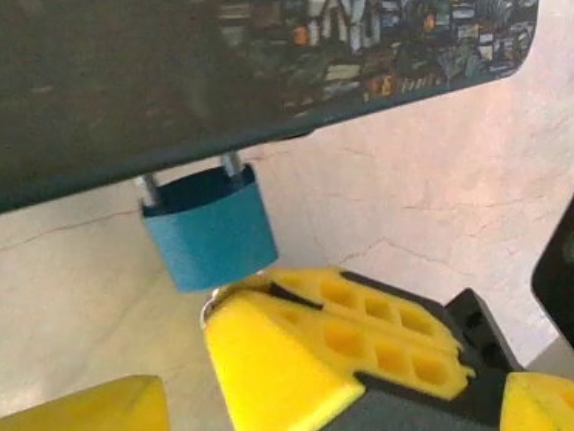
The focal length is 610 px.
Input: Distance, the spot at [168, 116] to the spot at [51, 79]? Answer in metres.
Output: 0.015 m.
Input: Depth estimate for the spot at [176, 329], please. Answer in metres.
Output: 0.180 m.
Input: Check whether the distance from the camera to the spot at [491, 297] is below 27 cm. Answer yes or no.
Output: No.
